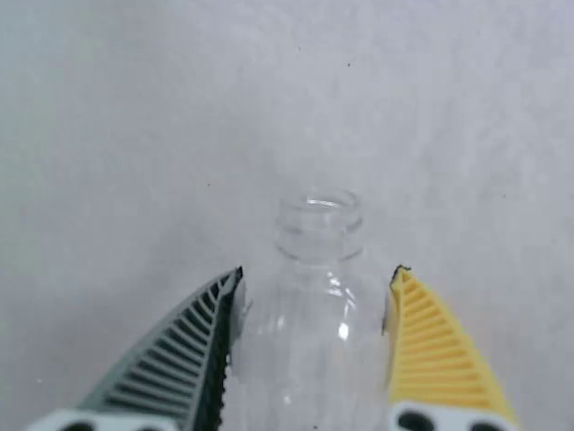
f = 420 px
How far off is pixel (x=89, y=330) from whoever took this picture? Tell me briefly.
Maybe 0.168 m.

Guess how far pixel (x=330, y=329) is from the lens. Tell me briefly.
0.140 m from the camera.

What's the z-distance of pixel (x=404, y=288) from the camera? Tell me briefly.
Depth: 0.122 m.

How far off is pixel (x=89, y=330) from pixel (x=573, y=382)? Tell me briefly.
~0.181 m

